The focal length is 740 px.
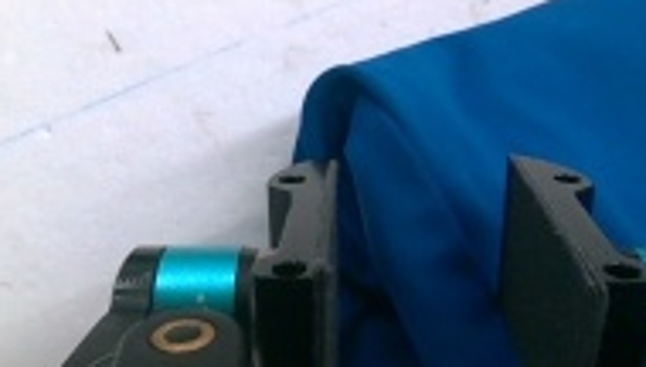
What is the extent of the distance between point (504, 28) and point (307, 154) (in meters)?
0.060

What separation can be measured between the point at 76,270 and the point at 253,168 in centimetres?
3.7

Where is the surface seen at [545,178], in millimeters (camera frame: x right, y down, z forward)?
(30, -1, 98)

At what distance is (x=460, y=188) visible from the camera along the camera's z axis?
0.391 ft

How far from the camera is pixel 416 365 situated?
11.2 cm

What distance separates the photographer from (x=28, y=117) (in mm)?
142

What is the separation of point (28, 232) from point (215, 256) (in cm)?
5.8

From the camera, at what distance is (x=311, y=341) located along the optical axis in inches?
3.05

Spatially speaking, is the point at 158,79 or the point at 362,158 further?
the point at 158,79

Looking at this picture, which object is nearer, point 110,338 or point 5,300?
point 110,338

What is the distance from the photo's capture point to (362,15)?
16.8 centimetres

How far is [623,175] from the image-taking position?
144mm

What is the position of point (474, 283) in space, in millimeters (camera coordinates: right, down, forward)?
(24, 16, 113)

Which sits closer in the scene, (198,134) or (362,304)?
(362,304)

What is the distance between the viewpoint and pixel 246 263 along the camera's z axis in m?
0.087

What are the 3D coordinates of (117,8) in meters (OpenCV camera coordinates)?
(-0.043, -0.037, 0.159)

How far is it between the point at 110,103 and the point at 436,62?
0.064m

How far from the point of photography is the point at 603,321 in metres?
0.074

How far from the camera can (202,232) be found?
13.6 centimetres

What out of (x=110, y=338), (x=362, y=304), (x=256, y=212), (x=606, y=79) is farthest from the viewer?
(x=606, y=79)

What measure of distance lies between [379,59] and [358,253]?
0.124ft

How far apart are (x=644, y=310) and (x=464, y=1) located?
11.6 centimetres

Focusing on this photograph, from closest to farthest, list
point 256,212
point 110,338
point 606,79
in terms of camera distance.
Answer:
point 110,338, point 256,212, point 606,79
